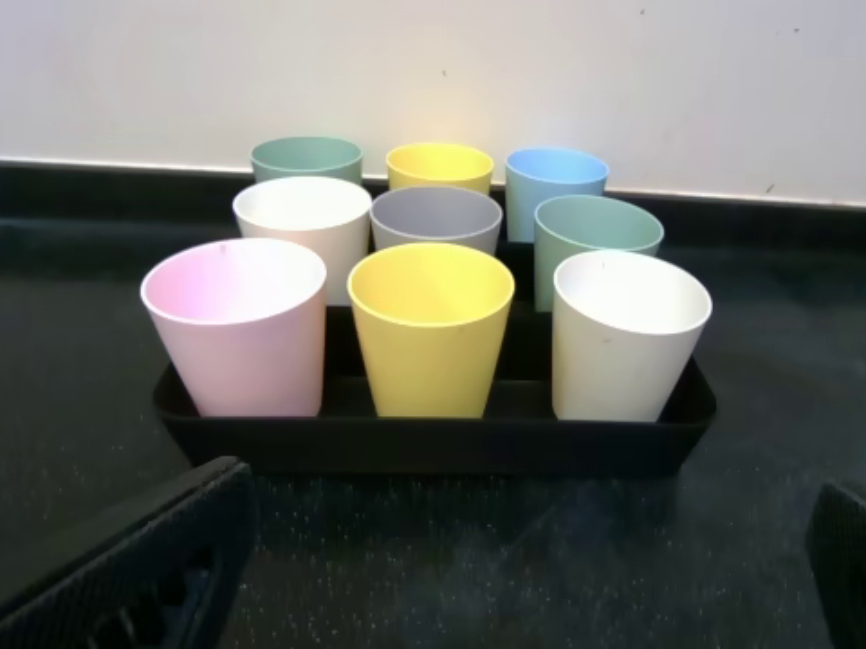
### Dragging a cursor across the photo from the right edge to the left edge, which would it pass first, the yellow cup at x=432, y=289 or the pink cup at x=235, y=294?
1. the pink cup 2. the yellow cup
2

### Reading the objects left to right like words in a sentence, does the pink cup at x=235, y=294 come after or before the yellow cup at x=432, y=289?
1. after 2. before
2

